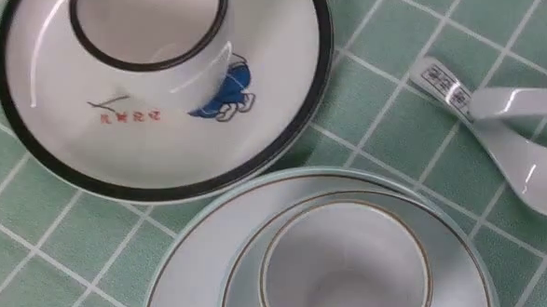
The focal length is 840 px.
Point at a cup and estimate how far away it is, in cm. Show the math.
Pixel: (148, 10)
Edges: (73, 29), (227, 18)
Span in pixels = √((227 − 73)² + (29 − 18)²) = 154 px
True span ≈ 7.4 cm
Depth = focal length × true span ÷ span in pixels = 840 × 7.4 ÷ 154 = 40.4 cm
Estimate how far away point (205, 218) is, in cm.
43.7
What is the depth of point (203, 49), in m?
0.40
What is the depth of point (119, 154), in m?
0.46
